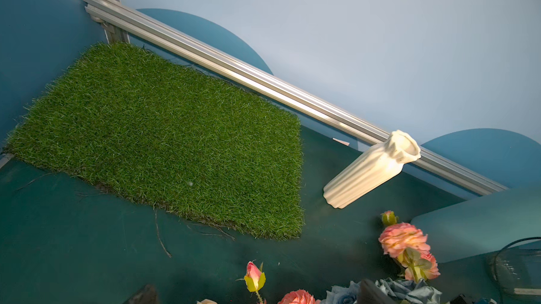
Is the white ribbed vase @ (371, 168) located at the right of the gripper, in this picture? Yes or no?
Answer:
yes
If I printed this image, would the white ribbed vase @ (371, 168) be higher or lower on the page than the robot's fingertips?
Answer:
higher
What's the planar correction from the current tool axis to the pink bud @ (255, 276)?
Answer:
0.002 m left, 0.147 m down
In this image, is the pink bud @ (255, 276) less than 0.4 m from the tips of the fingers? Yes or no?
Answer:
yes
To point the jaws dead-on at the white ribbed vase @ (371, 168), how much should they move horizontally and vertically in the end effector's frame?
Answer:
0.179 m right, 0.052 m down
